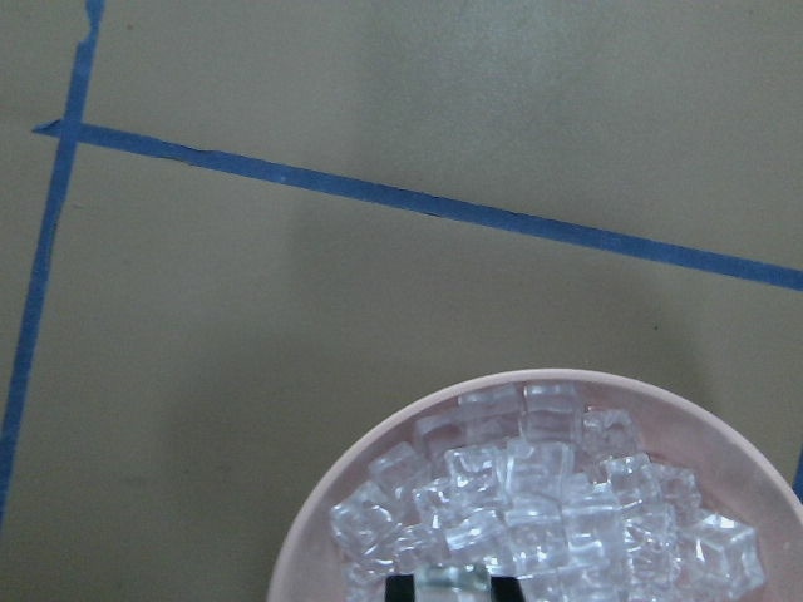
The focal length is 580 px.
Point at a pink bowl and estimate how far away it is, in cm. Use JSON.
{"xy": [743, 485], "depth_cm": 21.7}
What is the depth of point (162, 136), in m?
0.30
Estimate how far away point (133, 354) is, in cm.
30.3
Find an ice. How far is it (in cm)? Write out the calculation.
Location: (718, 551)
Endpoints: (680, 566), (755, 550)
Apparent span = sqrt((755 - 680)^2 + (566 - 550)^2) = 77 px
Actual span: about 3.0 cm
Distance from the camera = focal length * actual span / apparent span = 580 * 3.0 / 77 = 22.6 cm
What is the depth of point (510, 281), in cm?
29.7
